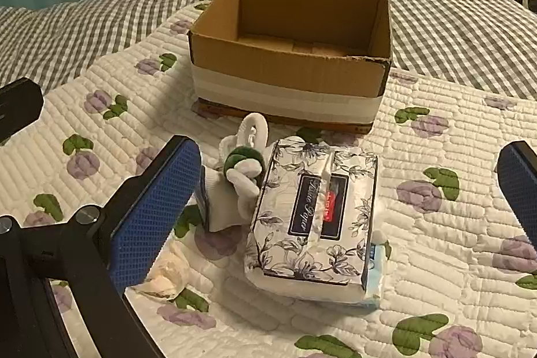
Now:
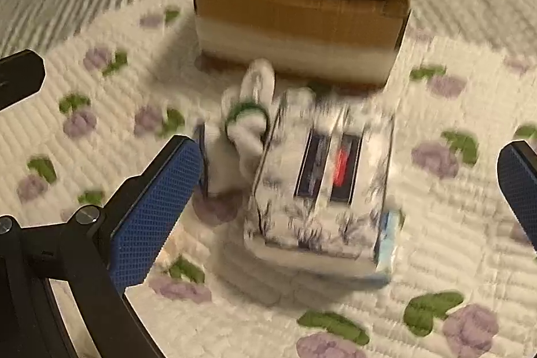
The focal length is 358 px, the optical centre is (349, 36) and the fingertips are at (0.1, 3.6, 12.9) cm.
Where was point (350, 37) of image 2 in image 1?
[337, 82]
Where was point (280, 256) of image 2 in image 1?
[278, 285]
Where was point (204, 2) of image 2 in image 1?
[200, 50]
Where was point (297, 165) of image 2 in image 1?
[291, 205]
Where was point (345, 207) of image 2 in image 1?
[334, 241]
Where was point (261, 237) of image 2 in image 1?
[260, 269]
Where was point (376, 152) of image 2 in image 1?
[363, 190]
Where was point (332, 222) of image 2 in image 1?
[323, 254]
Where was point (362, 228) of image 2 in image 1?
[350, 258]
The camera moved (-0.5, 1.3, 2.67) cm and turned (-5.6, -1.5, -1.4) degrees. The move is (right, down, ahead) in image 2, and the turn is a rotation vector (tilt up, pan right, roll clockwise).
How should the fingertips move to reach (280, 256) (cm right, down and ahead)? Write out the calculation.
Same point in image 1: (278, 285)
Lens distortion: too large to triangulate
Estimated depth: about 18.5 cm
Right of the camera: about -4.2 cm
Down from the camera: about 13.4 cm
From the fingertips = (right, down, depth) - fingertips = (-4.2, 13.4, 18.5) - (0.1, 3.6, 12.9) = (-4.3, 9.8, 5.6) cm
Is that point where the fingertips would close? no
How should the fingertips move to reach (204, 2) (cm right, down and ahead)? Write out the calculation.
Same point in image 1: (200, 50)
Lens distortion: too large to triangulate
Estimated depth: about 33.4 cm
Right of the camera: about -14.5 cm
Down from the camera: about -3.5 cm
From the fingertips = (right, down, depth) - fingertips = (-14.5, -3.5, 33.4) - (0.1, 3.6, 12.9) = (-14.6, -7.1, 20.5) cm
Is that point where the fingertips would close? no
